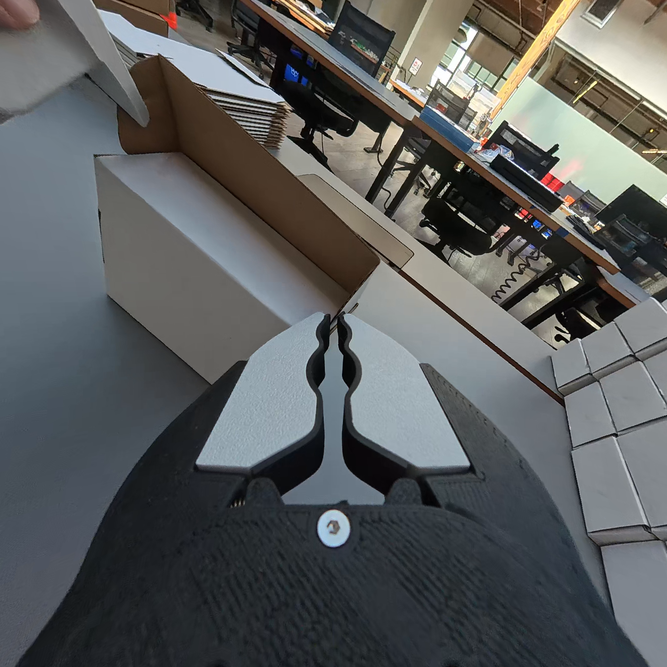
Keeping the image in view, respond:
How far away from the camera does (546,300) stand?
3.34 m

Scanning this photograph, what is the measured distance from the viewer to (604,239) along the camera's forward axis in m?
2.87

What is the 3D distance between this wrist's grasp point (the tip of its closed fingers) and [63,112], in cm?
43.2

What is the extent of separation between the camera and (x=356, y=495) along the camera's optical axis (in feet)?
0.68

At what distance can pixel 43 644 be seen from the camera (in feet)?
0.13

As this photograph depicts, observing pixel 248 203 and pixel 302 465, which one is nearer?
pixel 302 465

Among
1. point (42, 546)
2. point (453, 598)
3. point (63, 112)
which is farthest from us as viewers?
point (63, 112)

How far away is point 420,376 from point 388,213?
6.827ft

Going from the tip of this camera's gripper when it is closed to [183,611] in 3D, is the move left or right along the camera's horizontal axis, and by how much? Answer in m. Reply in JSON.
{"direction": "left", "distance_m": 0.022}

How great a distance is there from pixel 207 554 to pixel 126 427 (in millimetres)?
162

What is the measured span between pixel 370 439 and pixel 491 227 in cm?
243.5

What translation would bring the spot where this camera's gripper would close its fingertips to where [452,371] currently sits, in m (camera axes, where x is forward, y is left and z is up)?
(0.216, -0.154, -0.057)

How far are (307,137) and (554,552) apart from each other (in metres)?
2.68

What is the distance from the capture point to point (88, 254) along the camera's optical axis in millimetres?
227

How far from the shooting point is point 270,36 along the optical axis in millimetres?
1634

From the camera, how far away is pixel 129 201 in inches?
5.71

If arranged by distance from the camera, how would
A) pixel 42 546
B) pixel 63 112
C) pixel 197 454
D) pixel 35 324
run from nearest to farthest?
pixel 197 454 → pixel 42 546 → pixel 35 324 → pixel 63 112

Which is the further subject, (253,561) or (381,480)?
(381,480)

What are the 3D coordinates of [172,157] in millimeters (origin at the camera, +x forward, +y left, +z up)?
(165, 95, 104)

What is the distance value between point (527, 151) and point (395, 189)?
1.76 metres

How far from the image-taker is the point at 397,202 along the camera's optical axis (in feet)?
6.29

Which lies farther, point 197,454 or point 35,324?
point 35,324

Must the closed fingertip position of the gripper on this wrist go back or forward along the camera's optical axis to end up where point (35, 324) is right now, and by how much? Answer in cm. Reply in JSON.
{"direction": "forward", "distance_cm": 3.5}

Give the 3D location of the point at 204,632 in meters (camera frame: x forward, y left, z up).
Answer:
(0.039, 0.018, -0.042)

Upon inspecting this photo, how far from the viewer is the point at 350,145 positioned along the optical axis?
11.979 ft

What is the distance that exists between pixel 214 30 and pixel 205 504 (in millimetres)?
6125

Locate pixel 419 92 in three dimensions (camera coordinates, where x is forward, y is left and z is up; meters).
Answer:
(3.501, -1.071, 3.019)
